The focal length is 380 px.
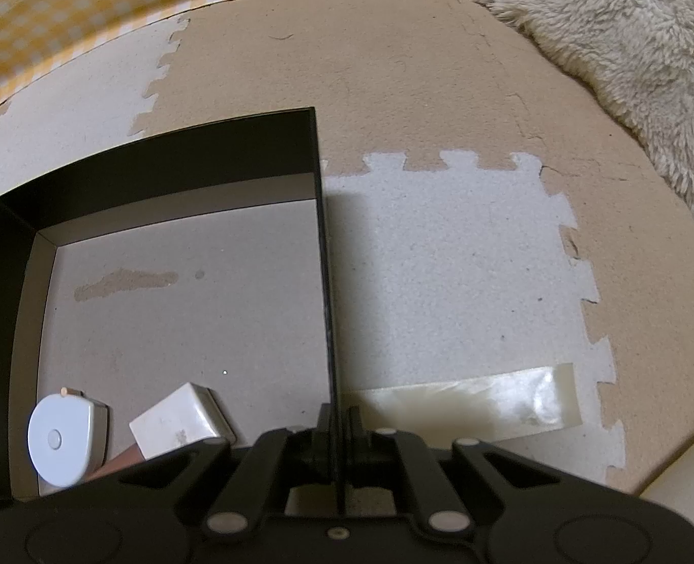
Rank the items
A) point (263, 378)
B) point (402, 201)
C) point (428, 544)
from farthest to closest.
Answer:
point (402, 201) > point (263, 378) > point (428, 544)

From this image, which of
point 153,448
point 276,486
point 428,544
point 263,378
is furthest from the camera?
point 263,378

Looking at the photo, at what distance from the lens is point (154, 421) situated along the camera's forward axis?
0.470 feet

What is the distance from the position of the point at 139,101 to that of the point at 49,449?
10.87 inches

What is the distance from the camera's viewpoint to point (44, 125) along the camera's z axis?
27.6 centimetres

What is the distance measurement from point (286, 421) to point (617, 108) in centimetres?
32.8

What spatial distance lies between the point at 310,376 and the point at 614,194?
23.2cm

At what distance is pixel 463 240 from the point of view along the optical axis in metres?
0.197

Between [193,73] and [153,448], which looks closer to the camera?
[153,448]

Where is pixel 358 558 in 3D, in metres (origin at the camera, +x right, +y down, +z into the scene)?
(0.002, 0.039, 0.044)

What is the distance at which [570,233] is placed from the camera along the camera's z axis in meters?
0.198

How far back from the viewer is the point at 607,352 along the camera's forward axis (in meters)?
0.170

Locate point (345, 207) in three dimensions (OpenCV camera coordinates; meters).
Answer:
(-0.001, -0.041, 0.207)

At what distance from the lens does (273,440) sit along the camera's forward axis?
0.298ft

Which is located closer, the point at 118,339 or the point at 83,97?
the point at 118,339

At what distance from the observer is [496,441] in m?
0.156

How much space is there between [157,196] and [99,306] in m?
0.074

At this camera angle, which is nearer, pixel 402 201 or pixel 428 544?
pixel 428 544

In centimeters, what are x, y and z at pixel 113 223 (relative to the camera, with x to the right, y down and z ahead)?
(-14.2, -4.0, 19.9)

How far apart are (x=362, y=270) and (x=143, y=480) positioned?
0.481ft

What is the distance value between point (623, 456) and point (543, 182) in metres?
0.171

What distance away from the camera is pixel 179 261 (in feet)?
0.645

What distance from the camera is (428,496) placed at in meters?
0.058
